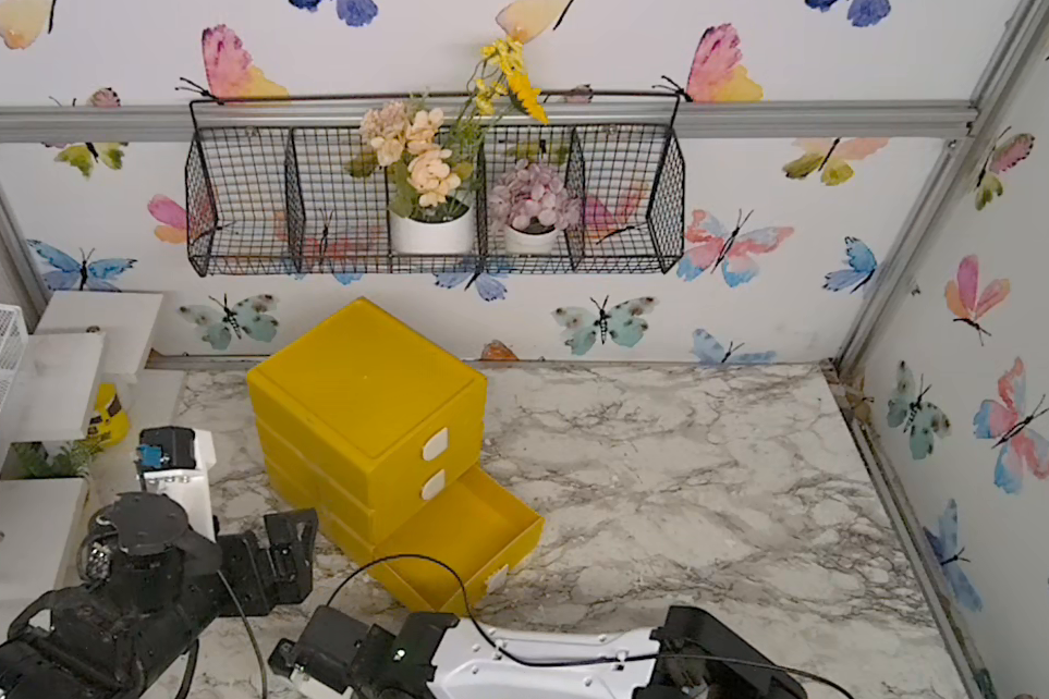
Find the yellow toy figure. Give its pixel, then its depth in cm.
(109, 419), 107.8 cm
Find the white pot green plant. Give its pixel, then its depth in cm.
(25, 461), 96.6 cm
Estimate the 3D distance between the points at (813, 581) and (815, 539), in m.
0.063
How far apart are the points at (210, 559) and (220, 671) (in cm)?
40.0
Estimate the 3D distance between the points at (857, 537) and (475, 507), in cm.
48.8
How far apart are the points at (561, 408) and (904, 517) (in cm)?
48.6
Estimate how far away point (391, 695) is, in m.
0.644
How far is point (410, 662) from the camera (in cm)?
64.2
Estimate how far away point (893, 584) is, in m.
1.006
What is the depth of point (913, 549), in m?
1.078
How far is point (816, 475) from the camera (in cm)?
110.9
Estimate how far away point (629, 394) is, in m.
1.211
